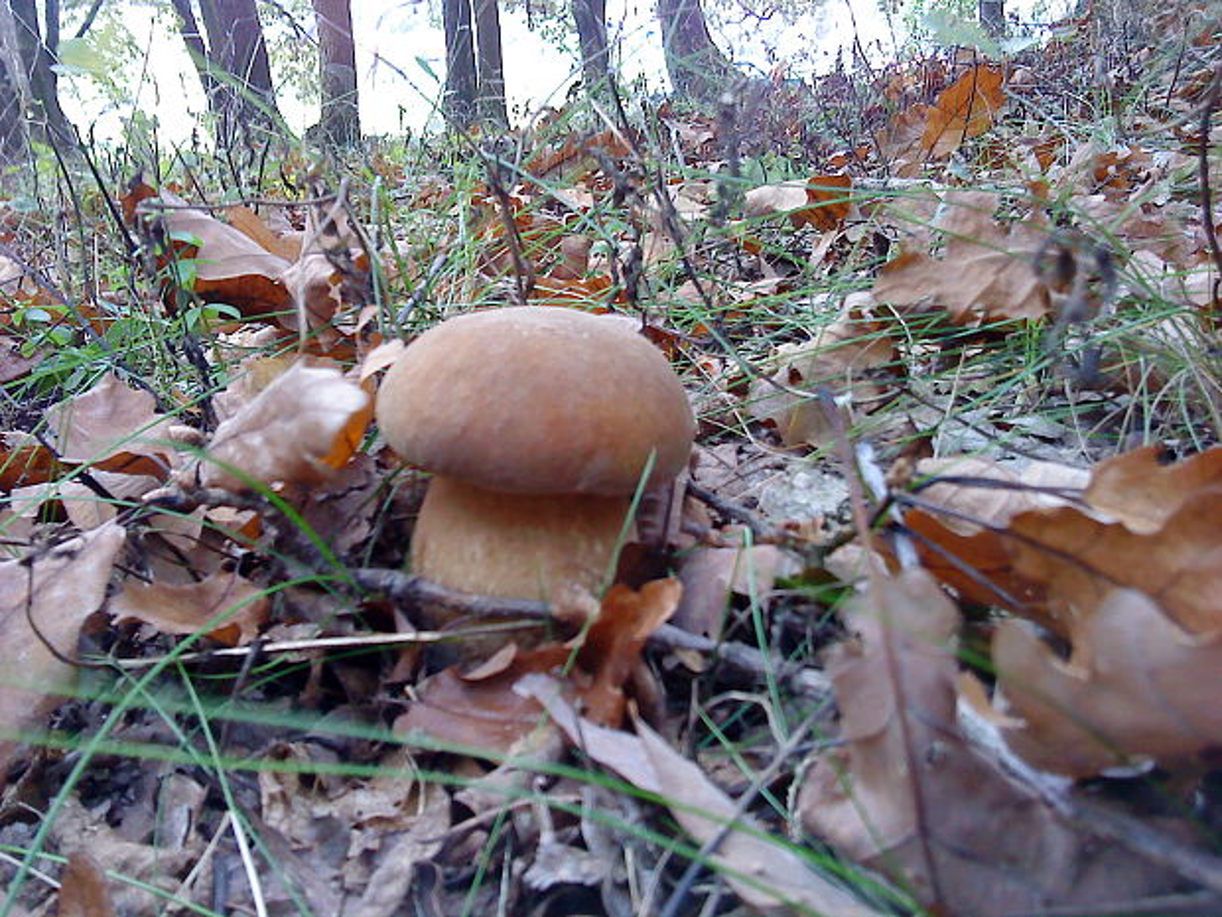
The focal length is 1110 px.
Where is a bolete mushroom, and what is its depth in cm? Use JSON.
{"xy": [531, 444], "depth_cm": 27.6}
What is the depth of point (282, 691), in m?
0.311
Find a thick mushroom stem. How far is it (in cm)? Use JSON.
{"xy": [517, 541], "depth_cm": 30.4}
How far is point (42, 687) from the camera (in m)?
0.289
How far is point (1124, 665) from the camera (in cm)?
20.4
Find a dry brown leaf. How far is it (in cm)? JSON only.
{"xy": [584, 665], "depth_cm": 28.6}
